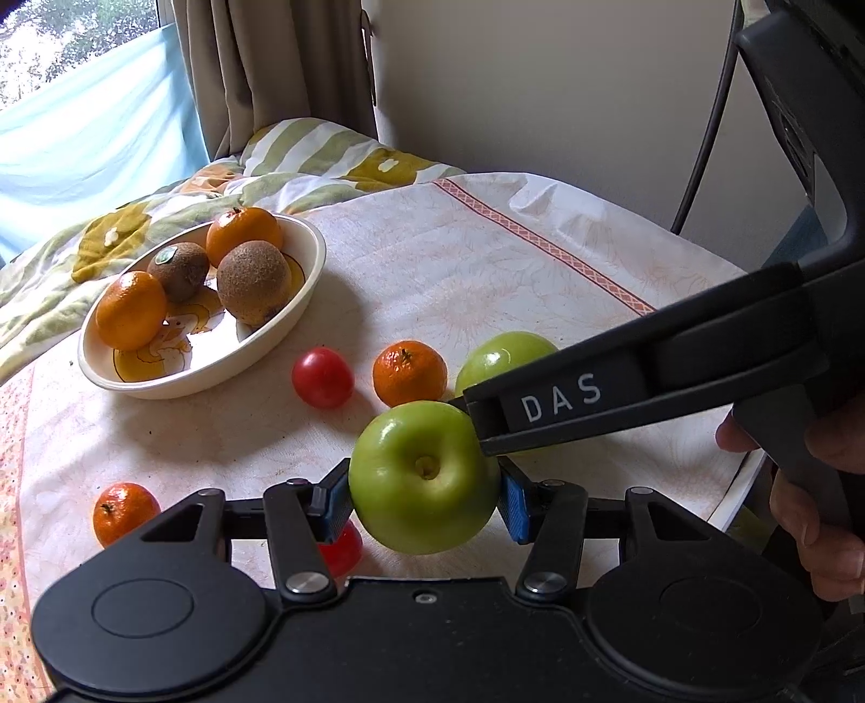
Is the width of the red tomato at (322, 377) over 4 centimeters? No
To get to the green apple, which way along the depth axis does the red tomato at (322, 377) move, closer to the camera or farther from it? Closer
